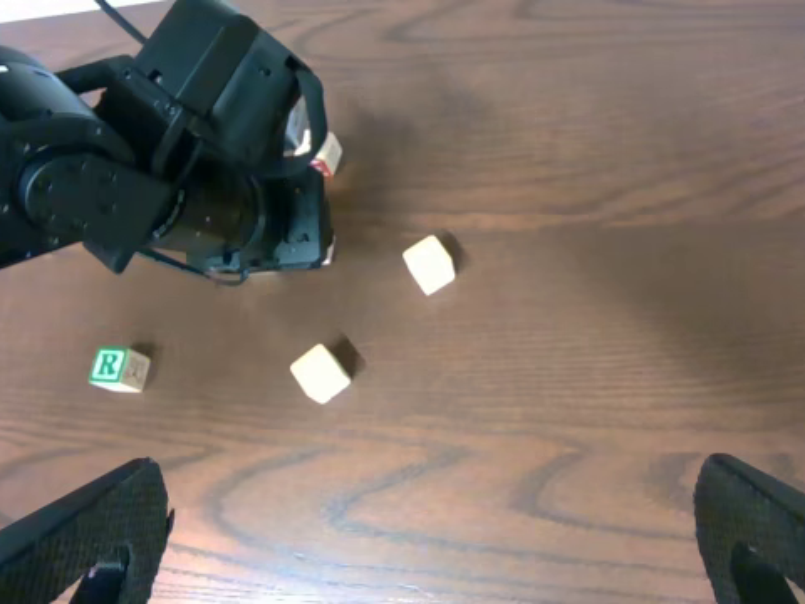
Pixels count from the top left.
If the cube at (119, 366) were pushed directly away from the block at (317, 369), would it move to the right or left in the image?
(1) right
(2) left
2
To put the block at (317, 369) on the opposite side of the cube at (119, 366) in the camera's view, should it be moved right or left?
(1) right
(2) left
2
